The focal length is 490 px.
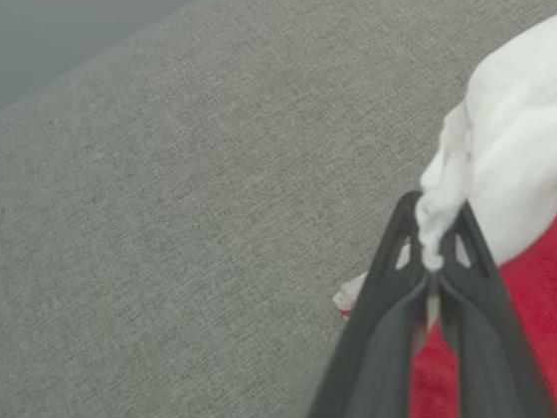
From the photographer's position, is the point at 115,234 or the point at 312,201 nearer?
the point at 312,201

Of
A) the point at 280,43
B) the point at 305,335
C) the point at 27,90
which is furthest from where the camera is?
the point at 27,90

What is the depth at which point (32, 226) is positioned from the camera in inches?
10.69

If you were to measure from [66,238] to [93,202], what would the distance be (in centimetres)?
2.0

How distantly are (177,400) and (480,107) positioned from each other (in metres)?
0.163

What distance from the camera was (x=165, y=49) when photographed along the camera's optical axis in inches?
11.95

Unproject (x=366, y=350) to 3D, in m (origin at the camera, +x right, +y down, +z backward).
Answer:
(0.012, 0.020, -0.069)

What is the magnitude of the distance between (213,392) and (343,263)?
7.1 centimetres

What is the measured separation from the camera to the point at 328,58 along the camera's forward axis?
0.254m

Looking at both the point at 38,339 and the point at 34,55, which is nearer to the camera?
the point at 38,339

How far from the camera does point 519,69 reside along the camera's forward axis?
126 mm

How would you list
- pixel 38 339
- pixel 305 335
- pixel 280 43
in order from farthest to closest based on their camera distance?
pixel 280 43, pixel 38 339, pixel 305 335

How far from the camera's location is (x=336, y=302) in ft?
0.655

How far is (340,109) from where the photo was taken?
23.8cm

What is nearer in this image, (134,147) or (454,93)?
(454,93)

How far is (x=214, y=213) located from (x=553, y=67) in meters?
0.162

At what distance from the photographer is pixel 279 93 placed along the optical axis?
0.255m

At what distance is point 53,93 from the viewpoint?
33.0 cm

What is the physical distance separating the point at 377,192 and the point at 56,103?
20.7 centimetres

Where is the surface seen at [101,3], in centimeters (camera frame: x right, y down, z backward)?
(-16.9, -20.3, -52.0)

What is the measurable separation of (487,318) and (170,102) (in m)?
0.238

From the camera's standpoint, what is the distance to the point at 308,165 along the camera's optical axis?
23.1cm

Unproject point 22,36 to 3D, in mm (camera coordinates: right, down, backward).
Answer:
(-239, -167, -527)
